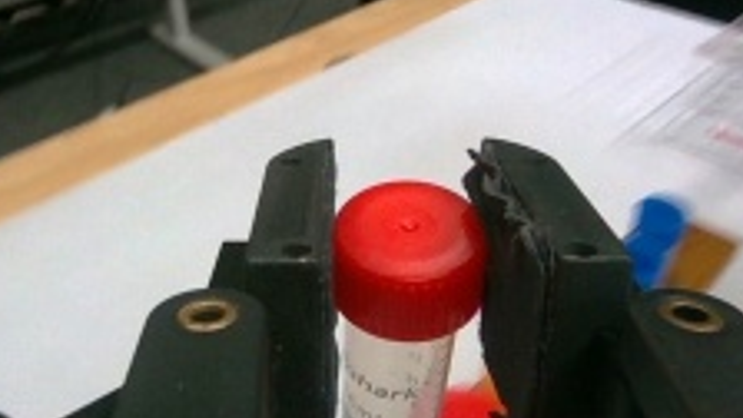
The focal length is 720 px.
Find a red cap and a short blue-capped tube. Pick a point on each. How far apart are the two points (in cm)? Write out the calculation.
Red cap: at (409, 237), depth ≈ 9.4 cm
Short blue-capped tube: at (661, 217), depth ≈ 23.6 cm
Offset across the image ≈ 9.7 cm
Depth offset = 23.6 − 9.4 = 14.2 cm
Distance = √(offset across the image² + depth offset²) = √(9.7² + 14.2²) = 17.2 cm
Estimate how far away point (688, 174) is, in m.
0.46
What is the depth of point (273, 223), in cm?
8.3
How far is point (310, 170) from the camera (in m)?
0.10
